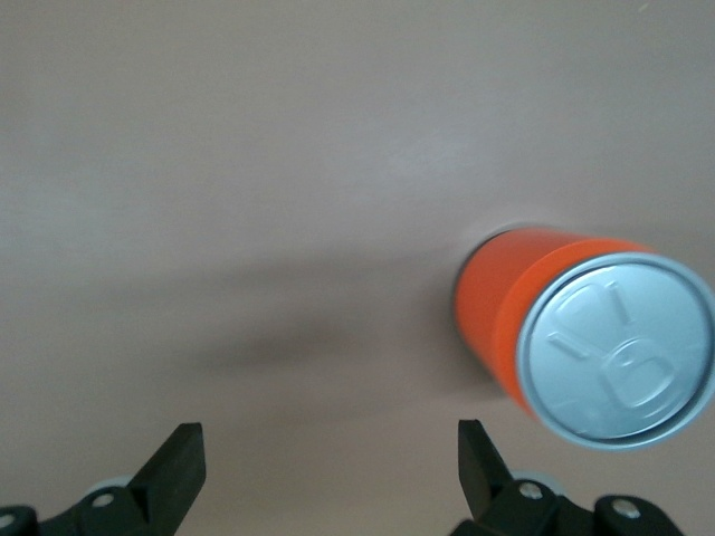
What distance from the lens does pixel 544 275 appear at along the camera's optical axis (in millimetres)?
351

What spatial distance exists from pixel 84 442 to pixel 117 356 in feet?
0.443

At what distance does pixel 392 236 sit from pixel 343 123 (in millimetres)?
146

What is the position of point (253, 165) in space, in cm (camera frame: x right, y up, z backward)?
(-12.9, 12.5, -52.0)

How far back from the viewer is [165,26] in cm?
49.6

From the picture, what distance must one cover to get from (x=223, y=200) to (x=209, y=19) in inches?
8.16

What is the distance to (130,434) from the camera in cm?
57.7

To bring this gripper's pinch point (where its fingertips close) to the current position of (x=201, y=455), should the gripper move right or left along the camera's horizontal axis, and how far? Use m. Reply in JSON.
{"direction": "left", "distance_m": 0.049}

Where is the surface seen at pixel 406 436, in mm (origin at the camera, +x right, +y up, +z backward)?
(61, -221, -574)

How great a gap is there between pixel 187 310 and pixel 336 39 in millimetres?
376

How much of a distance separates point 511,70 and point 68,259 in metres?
0.586

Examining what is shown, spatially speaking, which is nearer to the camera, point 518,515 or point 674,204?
point 518,515

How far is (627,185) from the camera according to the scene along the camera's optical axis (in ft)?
1.701

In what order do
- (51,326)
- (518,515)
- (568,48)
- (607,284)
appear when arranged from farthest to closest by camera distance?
1. (51,326)
2. (568,48)
3. (607,284)
4. (518,515)

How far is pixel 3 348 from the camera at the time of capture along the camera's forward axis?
0.558 m

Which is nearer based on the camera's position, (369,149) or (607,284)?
(607,284)

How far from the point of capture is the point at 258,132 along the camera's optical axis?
0.514 metres

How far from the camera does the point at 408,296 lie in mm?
543

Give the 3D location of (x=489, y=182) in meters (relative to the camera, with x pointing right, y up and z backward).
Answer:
(0.156, 0.105, -0.520)

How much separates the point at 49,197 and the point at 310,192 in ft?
1.055

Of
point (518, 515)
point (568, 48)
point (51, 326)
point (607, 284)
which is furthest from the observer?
point (51, 326)

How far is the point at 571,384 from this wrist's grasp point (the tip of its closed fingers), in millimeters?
260

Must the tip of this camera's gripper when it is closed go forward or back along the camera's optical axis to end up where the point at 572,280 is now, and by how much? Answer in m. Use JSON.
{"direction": "forward", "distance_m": 0.173}

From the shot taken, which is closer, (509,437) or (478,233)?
(478,233)

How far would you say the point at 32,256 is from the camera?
0.538 metres

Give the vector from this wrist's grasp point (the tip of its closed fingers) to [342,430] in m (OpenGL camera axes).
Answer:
(-0.013, -0.154, -0.409)

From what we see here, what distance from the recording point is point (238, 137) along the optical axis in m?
0.515
